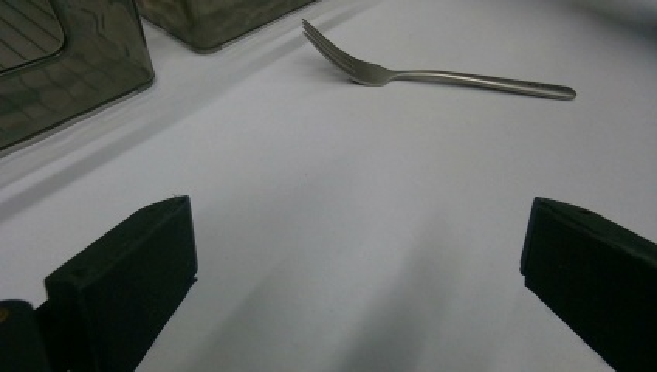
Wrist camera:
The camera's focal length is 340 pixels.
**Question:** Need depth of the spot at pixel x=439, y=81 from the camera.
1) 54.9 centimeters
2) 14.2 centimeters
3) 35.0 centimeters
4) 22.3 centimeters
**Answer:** 4) 22.3 centimeters

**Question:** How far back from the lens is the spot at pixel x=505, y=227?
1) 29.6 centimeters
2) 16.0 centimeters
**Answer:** 2) 16.0 centimeters

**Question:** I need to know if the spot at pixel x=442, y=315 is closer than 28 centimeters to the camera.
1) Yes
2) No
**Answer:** 1) Yes

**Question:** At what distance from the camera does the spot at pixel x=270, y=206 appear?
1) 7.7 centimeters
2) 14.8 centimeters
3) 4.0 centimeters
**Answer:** 2) 14.8 centimeters

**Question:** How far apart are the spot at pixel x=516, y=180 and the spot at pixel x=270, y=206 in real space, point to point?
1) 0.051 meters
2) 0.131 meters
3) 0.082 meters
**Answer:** 2) 0.131 meters

